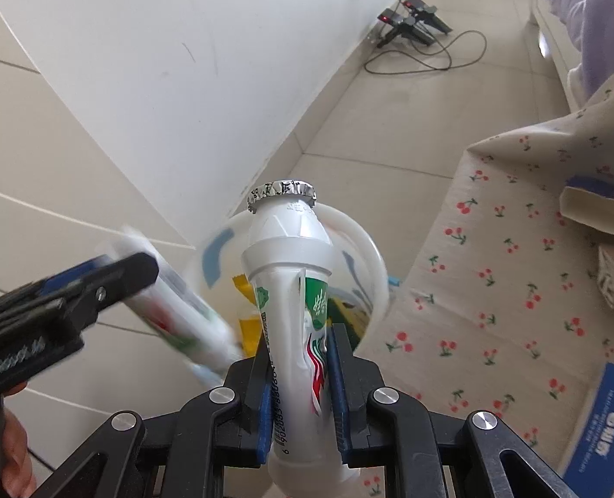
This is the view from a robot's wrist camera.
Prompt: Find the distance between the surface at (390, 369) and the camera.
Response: 7.7 in

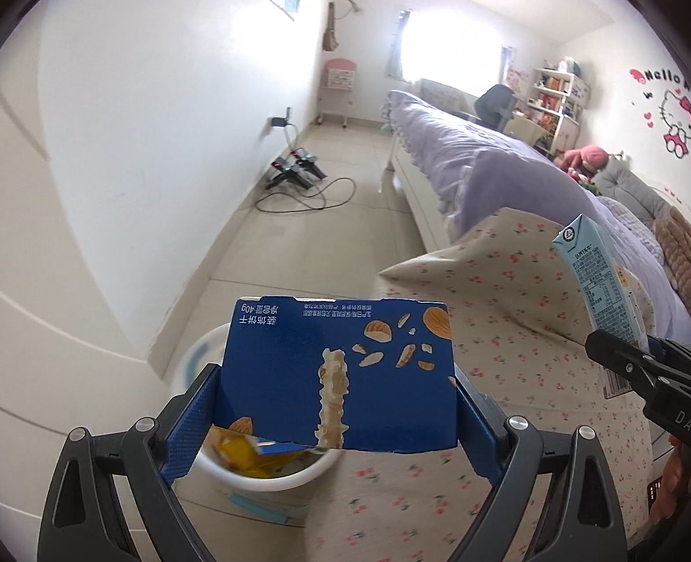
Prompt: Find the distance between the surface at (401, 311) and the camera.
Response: 3.6 in

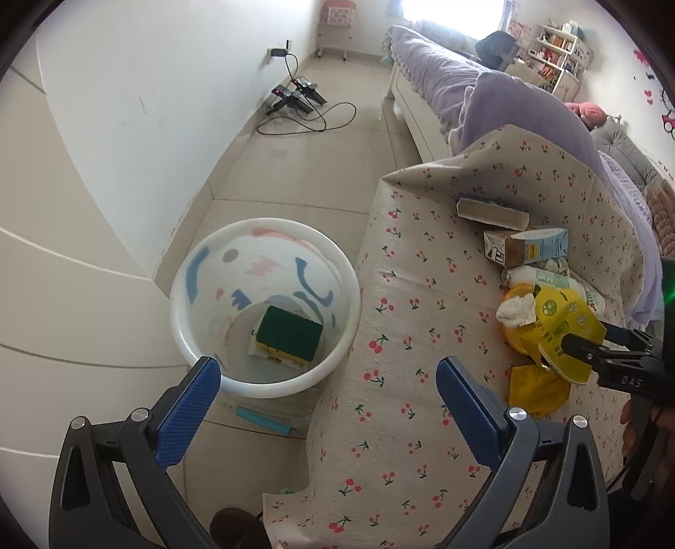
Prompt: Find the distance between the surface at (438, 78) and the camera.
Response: 21.1 in

